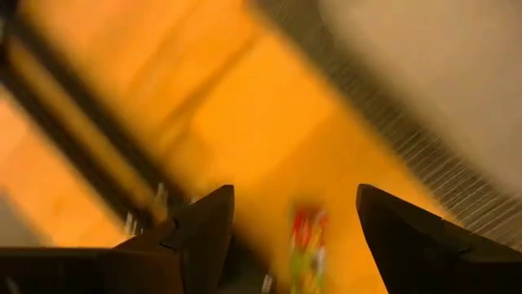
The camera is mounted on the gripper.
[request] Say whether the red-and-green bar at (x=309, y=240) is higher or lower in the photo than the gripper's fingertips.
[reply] Lower.
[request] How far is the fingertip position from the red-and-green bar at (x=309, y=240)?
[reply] 17.3 centimeters.
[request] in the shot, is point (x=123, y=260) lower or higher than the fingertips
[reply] Lower.
